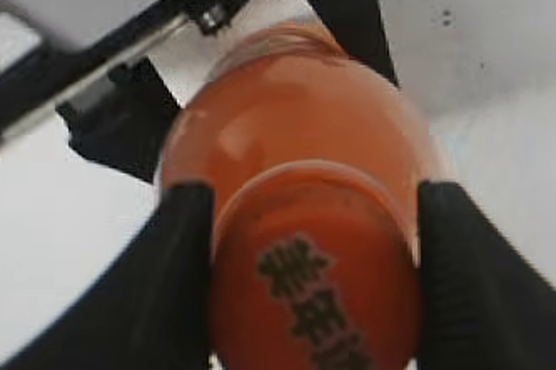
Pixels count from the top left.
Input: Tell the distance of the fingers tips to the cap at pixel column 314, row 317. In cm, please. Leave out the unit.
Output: 1.4
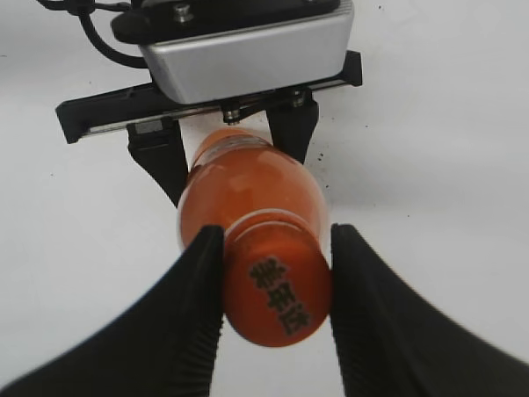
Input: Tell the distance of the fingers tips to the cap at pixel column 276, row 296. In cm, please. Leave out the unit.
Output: 1.3
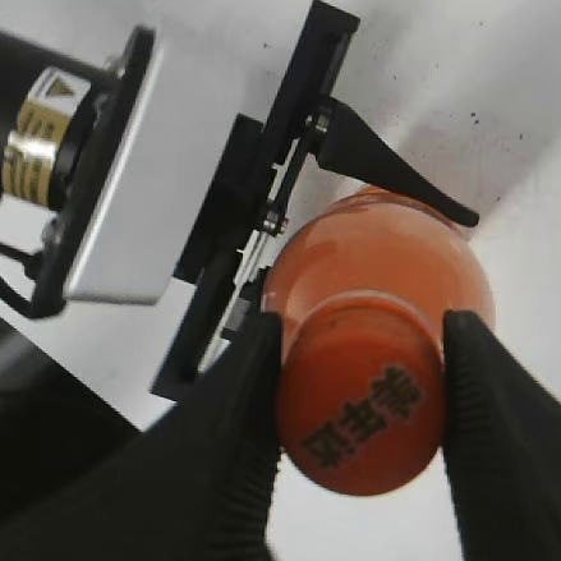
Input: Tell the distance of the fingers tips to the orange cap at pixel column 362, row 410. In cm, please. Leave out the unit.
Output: 1.9
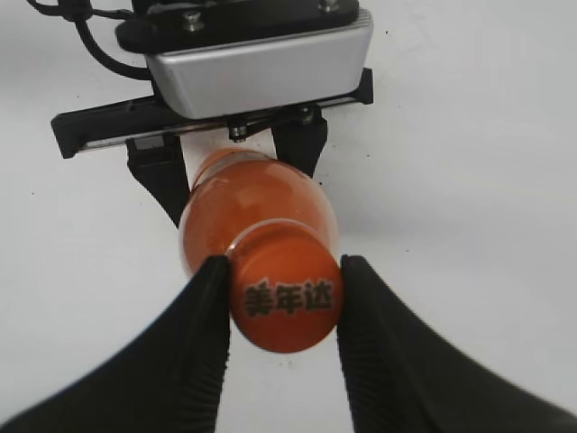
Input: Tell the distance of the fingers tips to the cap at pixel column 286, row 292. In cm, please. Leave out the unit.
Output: 1.4
